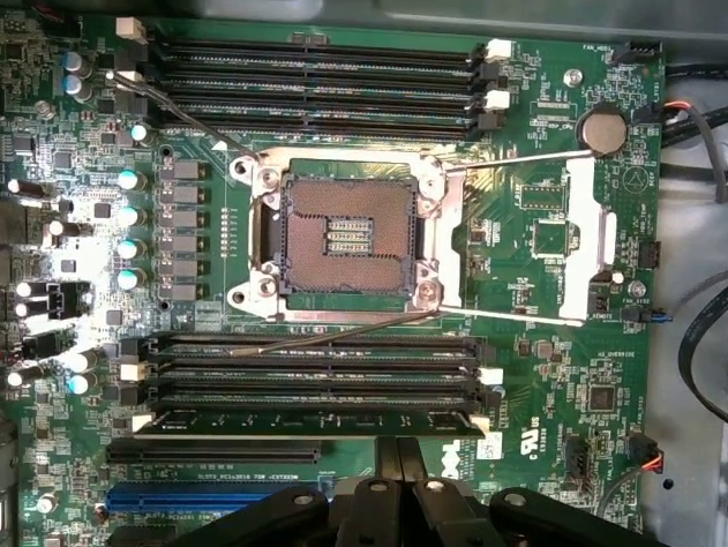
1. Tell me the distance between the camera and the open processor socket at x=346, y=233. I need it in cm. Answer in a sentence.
The distance between the camera and the open processor socket at x=346, y=233 comes out to 20.1 centimeters.
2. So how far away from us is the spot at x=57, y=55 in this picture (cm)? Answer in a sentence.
In this image, the depth of the spot at x=57, y=55 is roughly 19.3 centimeters.
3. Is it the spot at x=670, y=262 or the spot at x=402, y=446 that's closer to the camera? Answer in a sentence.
Of the spot at x=670, y=262 and the spot at x=402, y=446, nearest the camera position is the spot at x=402, y=446.
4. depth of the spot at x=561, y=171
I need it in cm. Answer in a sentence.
In this image, the depth of the spot at x=561, y=171 is roughly 20.8 centimeters.
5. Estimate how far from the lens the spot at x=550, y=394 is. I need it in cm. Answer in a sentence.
Looking through the camera, the spot at x=550, y=394 is about 21.2 centimeters away.
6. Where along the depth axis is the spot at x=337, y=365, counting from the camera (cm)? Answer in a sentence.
Looking through the camera, the spot at x=337, y=365 is about 20.4 centimeters away.
